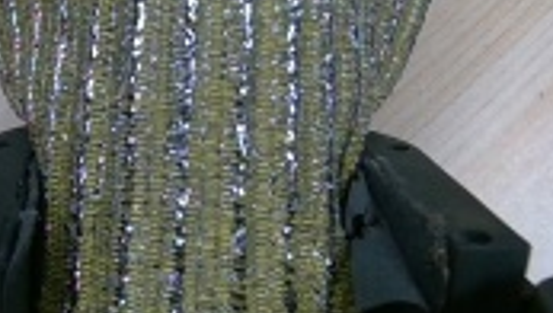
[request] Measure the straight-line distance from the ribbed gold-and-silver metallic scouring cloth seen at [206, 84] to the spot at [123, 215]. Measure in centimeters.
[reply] About 1.8 centimetres
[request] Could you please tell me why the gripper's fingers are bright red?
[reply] They aren't red; they're black.
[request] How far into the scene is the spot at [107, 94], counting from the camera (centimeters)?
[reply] About 7.9 centimetres
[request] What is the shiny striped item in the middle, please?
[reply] A ribbed piece of metallic-threaded fabric.
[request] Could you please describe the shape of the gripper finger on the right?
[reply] It is a chunky, angular block with a sloping top edge.
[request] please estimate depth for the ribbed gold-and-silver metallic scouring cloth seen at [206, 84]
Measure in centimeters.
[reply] About 7.9 centimetres
